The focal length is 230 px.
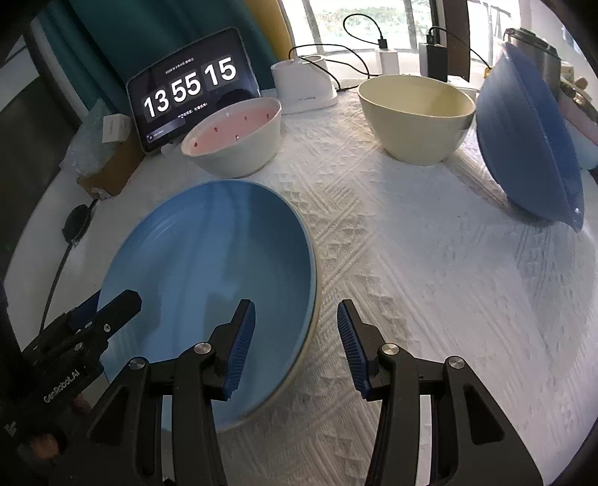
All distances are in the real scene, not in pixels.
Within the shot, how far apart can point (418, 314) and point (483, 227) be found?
0.316 feet

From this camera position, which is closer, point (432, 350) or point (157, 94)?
point (432, 350)

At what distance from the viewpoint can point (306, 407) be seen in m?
0.113

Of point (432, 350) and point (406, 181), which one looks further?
point (406, 181)

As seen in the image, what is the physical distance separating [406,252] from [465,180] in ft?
0.356

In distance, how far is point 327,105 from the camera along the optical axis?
0.976ft

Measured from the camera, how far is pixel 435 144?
0.157m

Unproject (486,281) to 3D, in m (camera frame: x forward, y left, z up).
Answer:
(0.120, -0.135, -0.027)

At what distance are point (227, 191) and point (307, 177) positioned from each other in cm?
8.3

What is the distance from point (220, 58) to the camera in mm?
285

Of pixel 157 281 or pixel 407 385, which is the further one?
pixel 157 281

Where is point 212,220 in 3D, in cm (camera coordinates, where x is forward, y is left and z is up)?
(18.2, 6.9, 2.0)

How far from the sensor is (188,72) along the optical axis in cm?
29.0

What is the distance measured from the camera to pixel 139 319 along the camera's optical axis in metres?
0.156

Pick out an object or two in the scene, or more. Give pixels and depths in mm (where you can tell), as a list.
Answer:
- cream bowl (415, 112)
- clock (191, 90): 306 mm
- tilted darker blue plate (531, 146)

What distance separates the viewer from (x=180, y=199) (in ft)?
0.589

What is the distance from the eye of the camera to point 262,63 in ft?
1.045

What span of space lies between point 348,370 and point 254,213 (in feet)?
0.415
